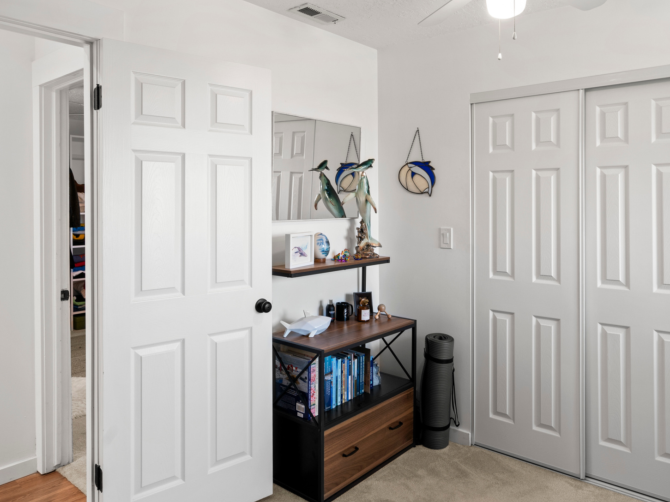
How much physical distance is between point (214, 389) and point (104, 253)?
75 centimetres

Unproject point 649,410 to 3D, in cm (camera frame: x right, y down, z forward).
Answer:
(147, 74, 239)

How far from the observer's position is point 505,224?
2.78 meters

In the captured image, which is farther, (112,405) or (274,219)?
(274,219)

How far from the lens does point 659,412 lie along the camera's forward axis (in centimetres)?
237

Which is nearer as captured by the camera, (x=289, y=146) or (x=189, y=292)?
(x=189, y=292)

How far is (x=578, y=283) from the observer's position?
2.54 m

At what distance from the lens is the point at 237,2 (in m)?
2.48

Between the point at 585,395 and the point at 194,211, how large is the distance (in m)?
2.08

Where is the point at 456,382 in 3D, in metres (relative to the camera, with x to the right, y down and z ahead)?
(0.71, 0.76, 3.04)

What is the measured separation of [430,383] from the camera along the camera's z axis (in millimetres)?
2924

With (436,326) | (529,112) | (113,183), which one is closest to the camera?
(113,183)

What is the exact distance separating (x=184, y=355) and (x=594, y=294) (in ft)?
6.36

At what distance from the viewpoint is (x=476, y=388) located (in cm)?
297

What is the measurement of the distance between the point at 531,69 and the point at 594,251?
0.99 m

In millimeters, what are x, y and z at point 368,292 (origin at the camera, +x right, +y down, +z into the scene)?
(210, 248, 3179)

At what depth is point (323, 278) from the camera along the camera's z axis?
3.01 meters

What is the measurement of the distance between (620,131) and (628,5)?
0.58 meters

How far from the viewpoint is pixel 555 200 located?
259 cm

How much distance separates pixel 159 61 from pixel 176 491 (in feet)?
5.73

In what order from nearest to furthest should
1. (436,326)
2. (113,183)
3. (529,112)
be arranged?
(113,183) → (529,112) → (436,326)

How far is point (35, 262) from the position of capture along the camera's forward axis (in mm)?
2728

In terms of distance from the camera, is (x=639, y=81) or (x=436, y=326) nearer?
(x=639, y=81)
